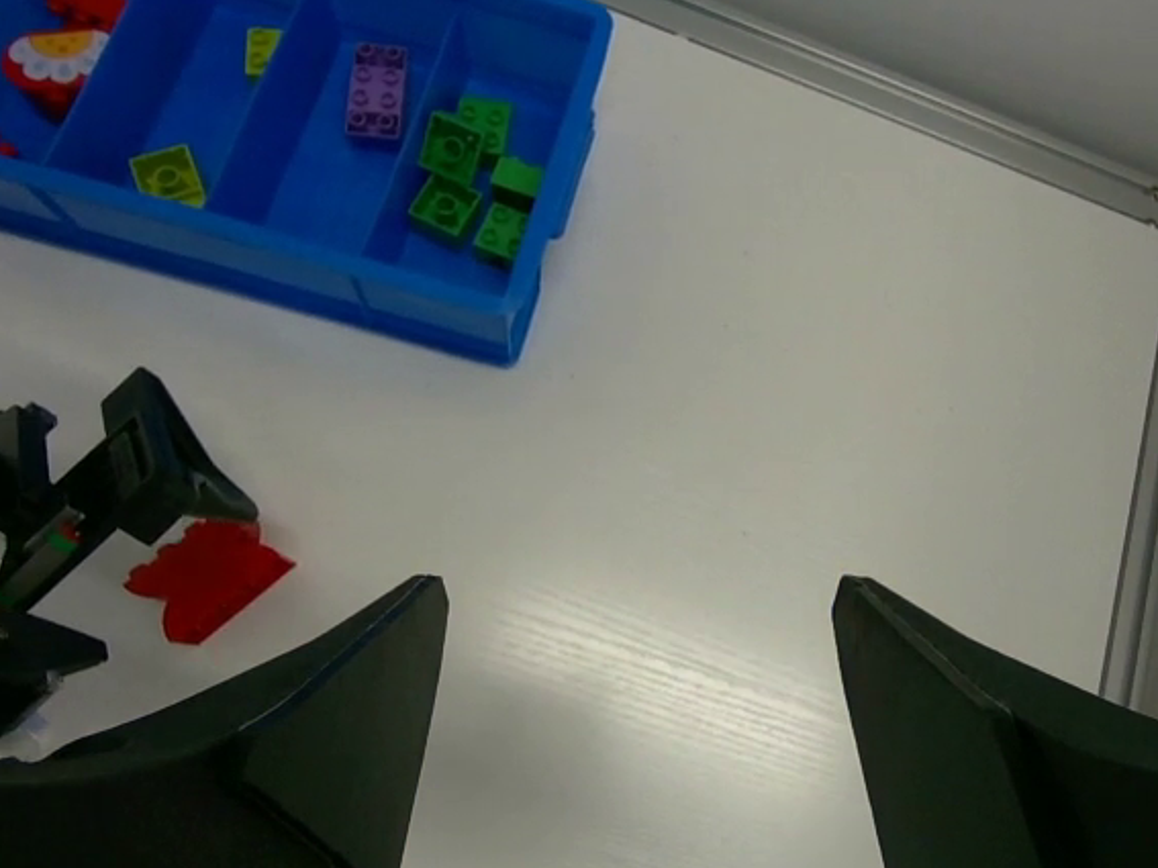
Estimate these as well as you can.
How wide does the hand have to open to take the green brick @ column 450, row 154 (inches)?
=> I'd estimate 1.3 inches.
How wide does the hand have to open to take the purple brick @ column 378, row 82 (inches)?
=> I'd estimate 1.2 inches.
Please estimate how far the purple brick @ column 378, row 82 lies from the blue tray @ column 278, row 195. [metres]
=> 0.091 metres or so.
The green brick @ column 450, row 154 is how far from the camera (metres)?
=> 0.466 metres from the camera.
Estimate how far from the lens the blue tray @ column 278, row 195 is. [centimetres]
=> Around 47.5 centimetres.
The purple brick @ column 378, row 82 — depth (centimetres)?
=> Somewhere near 48.0 centimetres.
